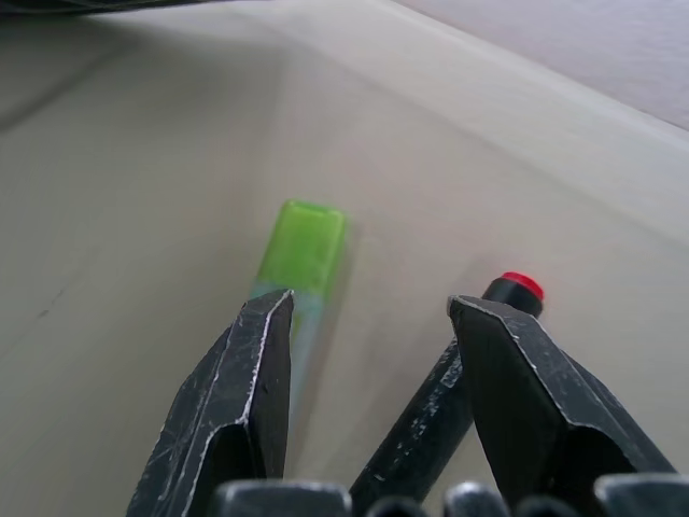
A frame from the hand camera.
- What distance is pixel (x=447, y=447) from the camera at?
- Pixel (x=447, y=447) sits about 11 cm away.
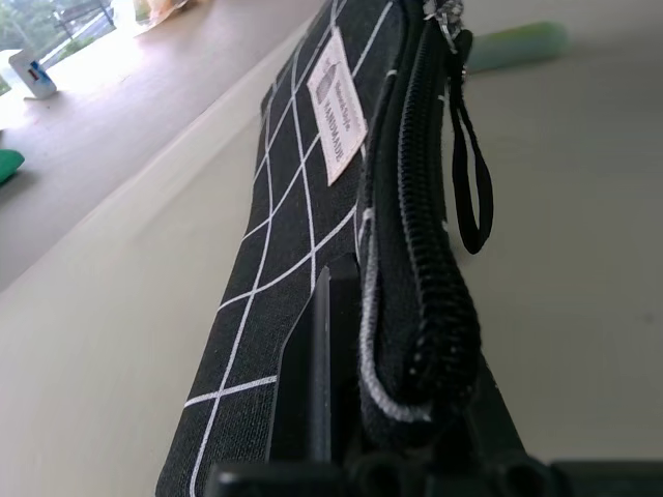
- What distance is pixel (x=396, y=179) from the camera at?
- Pixel (x=396, y=179) sits about 7 cm away.
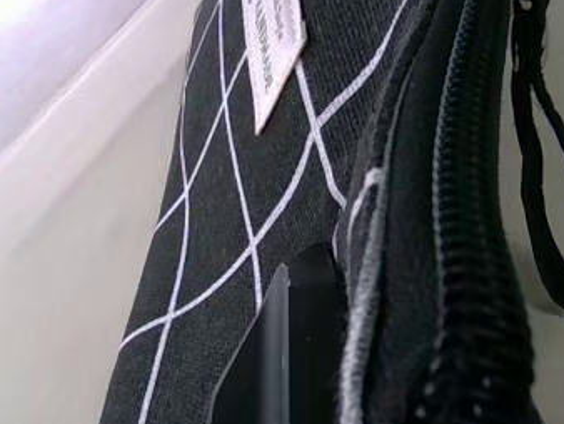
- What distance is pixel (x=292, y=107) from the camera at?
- Pixel (x=292, y=107) sits about 12 cm away.
